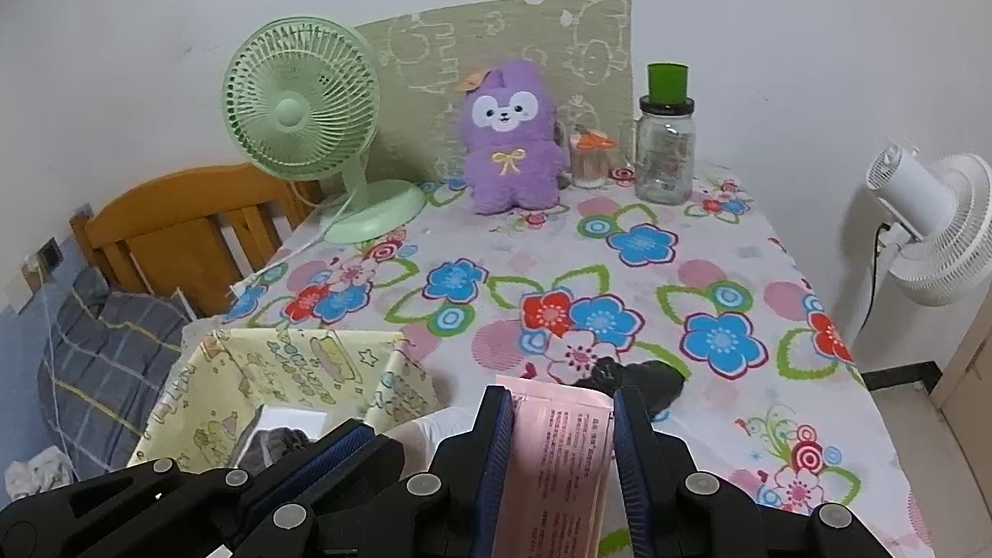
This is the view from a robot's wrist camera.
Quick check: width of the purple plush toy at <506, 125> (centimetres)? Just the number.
13
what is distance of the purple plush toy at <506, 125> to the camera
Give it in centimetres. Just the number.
56
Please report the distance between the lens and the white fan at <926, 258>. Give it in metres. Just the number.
0.55
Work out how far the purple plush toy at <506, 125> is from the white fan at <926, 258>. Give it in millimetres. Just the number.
694
